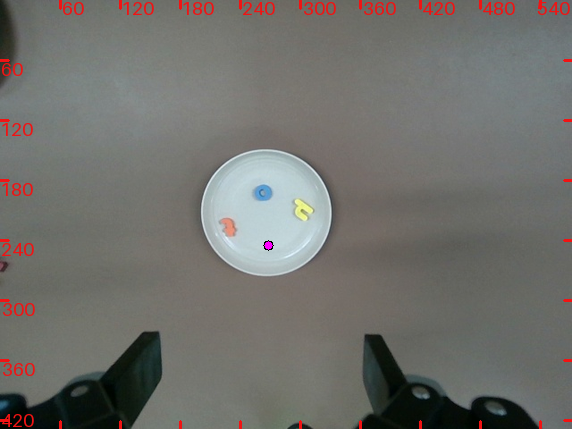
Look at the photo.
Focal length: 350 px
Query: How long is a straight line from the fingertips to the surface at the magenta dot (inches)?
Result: The gap from the gripper tips to the surface at the magenta dot is around 16 inches.
